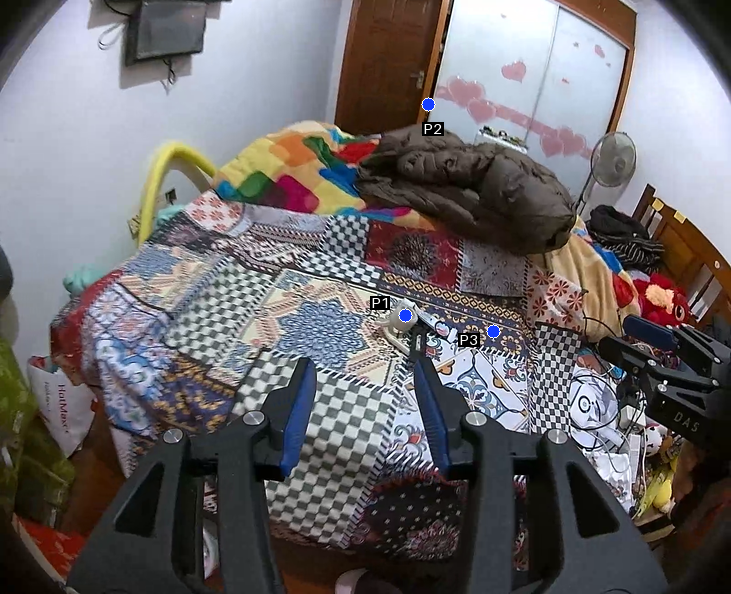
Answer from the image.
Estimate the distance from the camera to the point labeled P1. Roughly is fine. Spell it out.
Four hundred twenty-eight millimetres
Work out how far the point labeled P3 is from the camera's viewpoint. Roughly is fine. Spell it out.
Four hundred forty-seven millimetres
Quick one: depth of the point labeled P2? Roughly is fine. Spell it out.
One thousand seven hundred fourteen millimetres
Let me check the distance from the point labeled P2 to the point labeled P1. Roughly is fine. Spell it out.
One thousand nine hundred eighty-five millimetres
